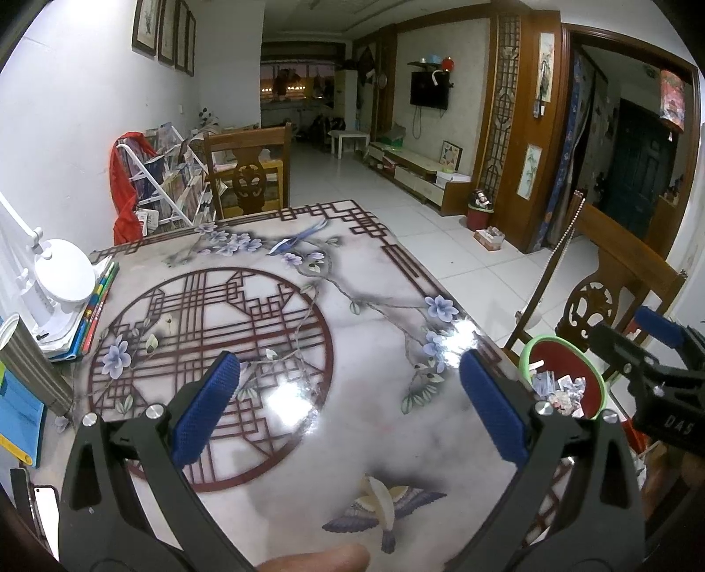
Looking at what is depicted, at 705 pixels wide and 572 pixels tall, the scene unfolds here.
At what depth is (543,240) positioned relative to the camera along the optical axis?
7.073ft

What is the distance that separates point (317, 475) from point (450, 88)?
3.351 m

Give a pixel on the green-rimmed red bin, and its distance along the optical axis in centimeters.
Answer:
(527, 352), 43.9 centimeters

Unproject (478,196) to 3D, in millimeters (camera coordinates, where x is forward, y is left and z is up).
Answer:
(2226, -1180, 733)

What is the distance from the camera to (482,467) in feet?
0.752

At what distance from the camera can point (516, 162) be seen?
191.4 centimetres

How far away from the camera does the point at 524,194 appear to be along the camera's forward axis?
194.9 cm

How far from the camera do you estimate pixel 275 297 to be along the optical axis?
1.501ft

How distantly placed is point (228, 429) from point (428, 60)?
344.6 centimetres

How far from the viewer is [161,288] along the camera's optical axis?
45.5 cm

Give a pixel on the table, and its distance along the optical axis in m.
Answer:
(365, 418), 0.293 m

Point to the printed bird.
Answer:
(384, 510)

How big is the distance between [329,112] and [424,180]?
337.2 centimetres

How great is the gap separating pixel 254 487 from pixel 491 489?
0.264 m

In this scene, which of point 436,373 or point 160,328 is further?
point 160,328

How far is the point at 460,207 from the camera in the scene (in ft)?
8.508

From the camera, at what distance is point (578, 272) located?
1916 millimetres

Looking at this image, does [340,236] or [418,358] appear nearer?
[418,358]

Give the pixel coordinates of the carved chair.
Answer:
[603,299]

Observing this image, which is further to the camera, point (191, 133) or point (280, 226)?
point (191, 133)

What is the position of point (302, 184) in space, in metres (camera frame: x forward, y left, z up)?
(3.138, 0.588, 1.113)

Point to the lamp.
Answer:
(63, 275)
